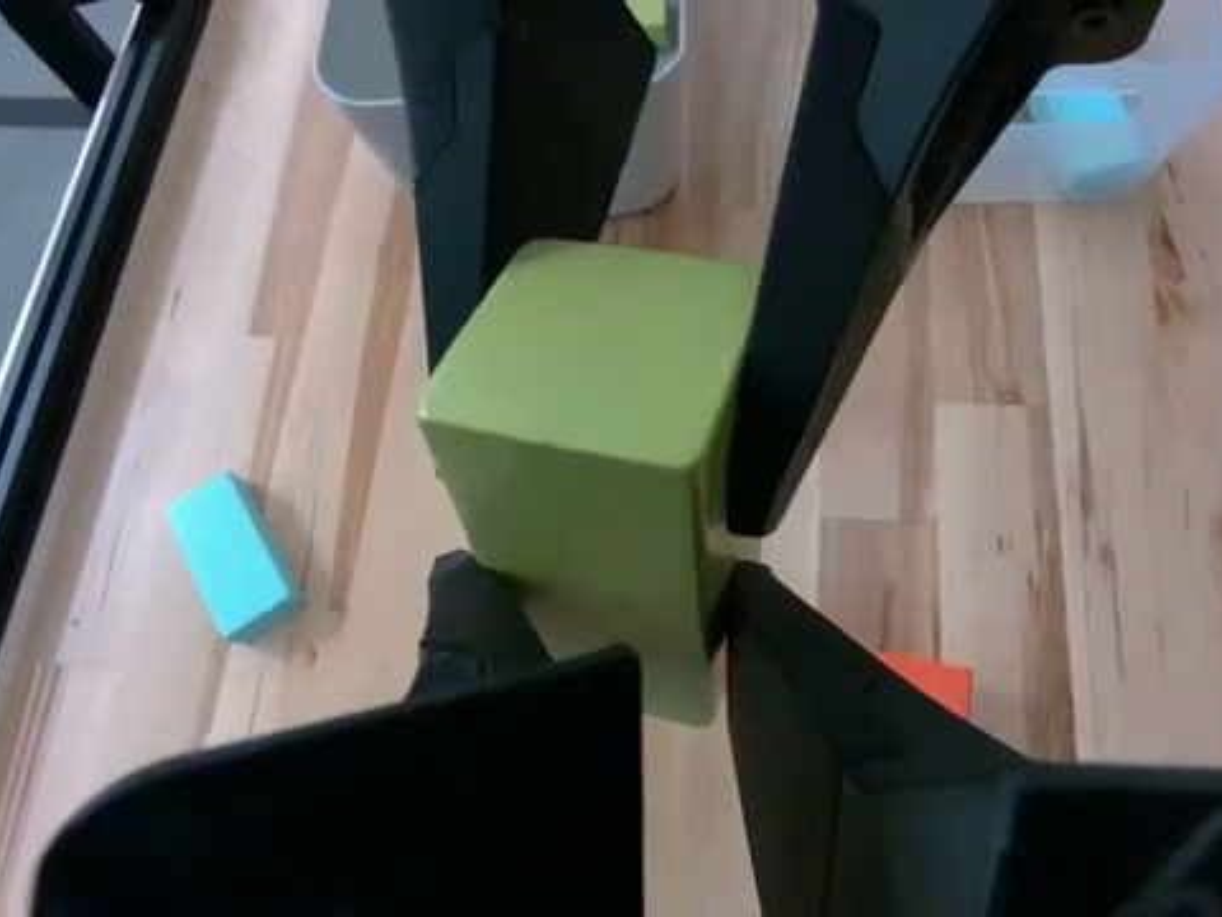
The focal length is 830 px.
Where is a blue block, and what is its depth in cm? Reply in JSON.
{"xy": [232, 554], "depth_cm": 30.9}
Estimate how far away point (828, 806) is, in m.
0.061
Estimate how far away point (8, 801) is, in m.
0.300
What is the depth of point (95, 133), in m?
0.383
